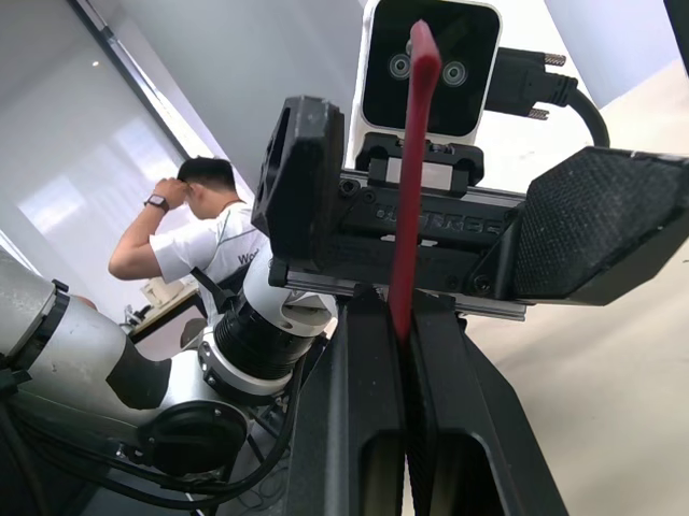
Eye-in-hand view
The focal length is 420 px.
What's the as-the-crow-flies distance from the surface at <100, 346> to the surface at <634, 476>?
27.9 cm.
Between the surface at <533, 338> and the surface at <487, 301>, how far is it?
18.7 cm.
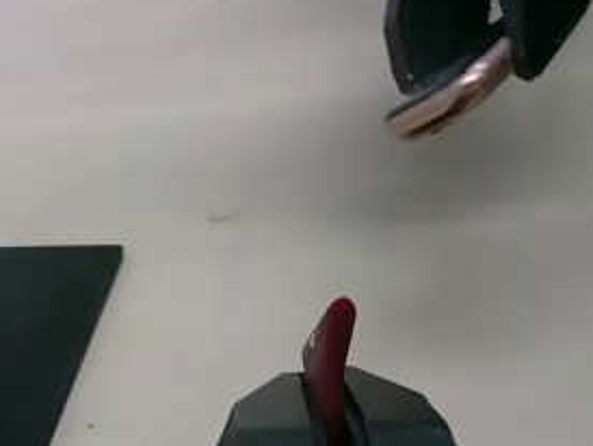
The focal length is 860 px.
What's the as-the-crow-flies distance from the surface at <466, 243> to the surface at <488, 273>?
1.3 cm.
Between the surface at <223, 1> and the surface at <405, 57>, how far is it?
16.8 cm.
